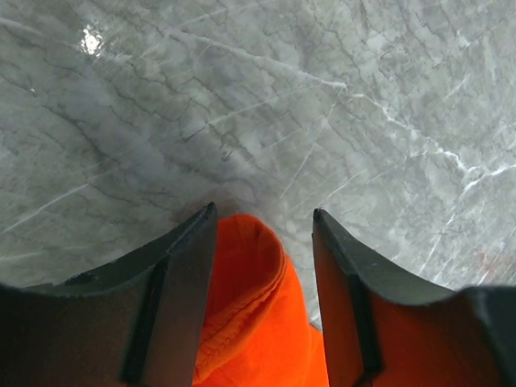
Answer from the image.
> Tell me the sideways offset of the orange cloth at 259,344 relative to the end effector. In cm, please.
0.3 centimeters left.
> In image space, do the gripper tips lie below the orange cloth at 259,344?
No.
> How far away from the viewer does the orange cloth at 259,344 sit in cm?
17.8 centimeters.
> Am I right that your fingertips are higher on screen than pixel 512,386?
Yes.
